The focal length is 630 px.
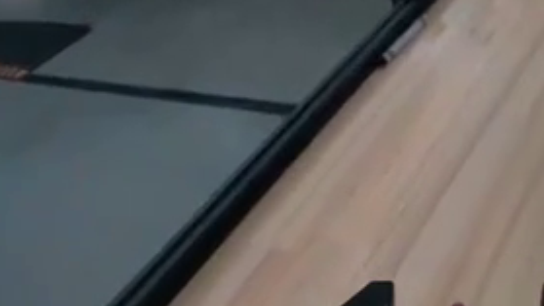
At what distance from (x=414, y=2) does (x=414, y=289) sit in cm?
35.5

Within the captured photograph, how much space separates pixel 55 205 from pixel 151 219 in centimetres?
42.3

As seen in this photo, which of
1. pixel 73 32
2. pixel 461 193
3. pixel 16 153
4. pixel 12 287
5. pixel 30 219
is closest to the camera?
pixel 461 193

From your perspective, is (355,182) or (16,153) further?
(16,153)

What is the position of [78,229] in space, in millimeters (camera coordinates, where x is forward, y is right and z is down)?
(2104, -575, 240)

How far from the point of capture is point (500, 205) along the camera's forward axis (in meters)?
0.378

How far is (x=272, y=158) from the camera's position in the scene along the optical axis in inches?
18.88

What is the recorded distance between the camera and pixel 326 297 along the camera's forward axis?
1.215ft

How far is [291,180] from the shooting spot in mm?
476

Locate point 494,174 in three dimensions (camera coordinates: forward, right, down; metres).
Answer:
(0.403, 0.148, 0.014)

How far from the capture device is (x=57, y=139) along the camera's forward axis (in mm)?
2664

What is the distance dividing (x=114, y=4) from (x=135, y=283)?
3.540m

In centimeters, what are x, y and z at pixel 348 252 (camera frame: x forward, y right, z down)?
(39.3, 4.8, 6.2)

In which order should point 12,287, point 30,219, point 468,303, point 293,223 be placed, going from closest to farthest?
1. point 468,303
2. point 293,223
3. point 12,287
4. point 30,219

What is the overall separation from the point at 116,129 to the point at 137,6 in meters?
1.261

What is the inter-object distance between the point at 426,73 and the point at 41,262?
68.13 inches

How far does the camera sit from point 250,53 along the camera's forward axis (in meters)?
2.738

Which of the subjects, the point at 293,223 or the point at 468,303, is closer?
the point at 468,303

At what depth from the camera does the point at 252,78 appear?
2.550 meters

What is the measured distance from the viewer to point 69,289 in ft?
6.138

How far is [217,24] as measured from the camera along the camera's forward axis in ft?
10.181

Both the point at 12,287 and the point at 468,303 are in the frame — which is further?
the point at 12,287

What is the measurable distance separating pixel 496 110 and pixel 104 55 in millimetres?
2934
